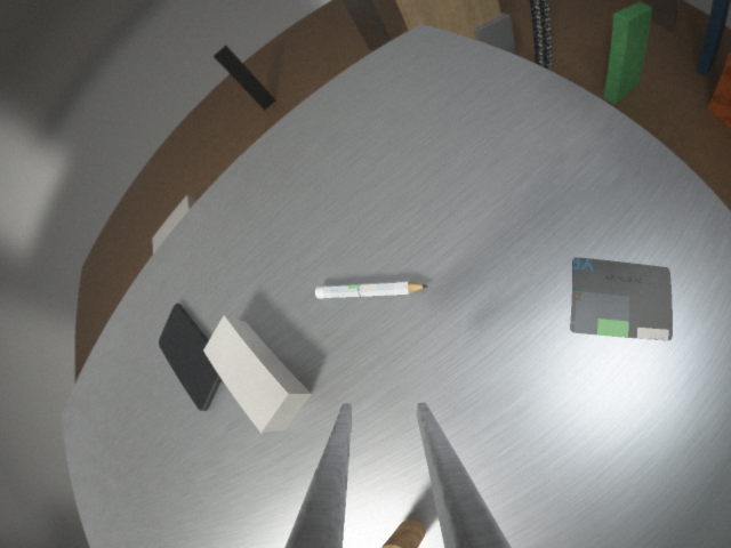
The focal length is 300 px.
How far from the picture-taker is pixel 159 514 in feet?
0.816

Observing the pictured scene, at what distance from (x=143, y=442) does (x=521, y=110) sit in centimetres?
62.3

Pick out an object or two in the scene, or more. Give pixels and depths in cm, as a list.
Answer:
- block (255,376): 21.7 cm
- phone (190,357): 29.0 cm
- pencil (368,289): 22.6 cm
- cylinder (407,536): 13.7 cm
- card (621,299): 15.2 cm

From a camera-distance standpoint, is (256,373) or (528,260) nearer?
(528,260)

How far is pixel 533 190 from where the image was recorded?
205 millimetres

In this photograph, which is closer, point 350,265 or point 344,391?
point 344,391

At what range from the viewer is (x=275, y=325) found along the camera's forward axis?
10.35 inches

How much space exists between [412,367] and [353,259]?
4.01 inches

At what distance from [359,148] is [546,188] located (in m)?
0.189

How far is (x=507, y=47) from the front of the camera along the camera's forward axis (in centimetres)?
111.6

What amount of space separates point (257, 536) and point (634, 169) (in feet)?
1.553

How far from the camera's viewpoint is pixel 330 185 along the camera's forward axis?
0.964ft

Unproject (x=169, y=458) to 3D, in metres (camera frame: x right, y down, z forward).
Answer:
(-0.246, 0.232, 0.269)

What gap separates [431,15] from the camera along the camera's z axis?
884 millimetres

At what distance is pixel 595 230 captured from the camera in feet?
0.574

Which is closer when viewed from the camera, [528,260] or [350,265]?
[528,260]

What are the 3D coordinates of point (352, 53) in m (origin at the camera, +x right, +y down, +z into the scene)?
(-0.111, -1.866, 2.052)

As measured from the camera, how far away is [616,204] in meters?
0.171
